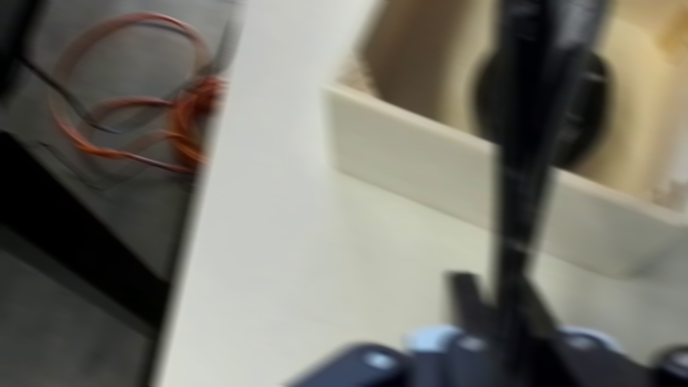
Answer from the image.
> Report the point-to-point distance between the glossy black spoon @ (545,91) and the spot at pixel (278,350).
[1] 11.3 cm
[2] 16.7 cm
[2] 16.7 cm
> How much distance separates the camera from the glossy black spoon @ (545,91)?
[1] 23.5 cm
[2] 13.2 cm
[2] 13.2 cm
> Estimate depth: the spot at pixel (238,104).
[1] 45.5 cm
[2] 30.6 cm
[2] 30.6 cm
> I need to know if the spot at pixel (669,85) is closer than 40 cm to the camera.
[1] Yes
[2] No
[1] Yes
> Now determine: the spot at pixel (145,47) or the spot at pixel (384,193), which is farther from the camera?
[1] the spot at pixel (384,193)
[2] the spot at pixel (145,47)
[2] the spot at pixel (145,47)
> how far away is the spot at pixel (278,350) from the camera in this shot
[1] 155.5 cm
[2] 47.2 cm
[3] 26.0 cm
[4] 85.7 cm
[3] 26.0 cm
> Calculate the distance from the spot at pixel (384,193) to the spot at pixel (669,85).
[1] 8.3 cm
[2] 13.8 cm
[2] 13.8 cm
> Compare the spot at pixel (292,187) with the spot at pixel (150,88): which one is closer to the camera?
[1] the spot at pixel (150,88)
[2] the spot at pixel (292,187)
[2] the spot at pixel (292,187)
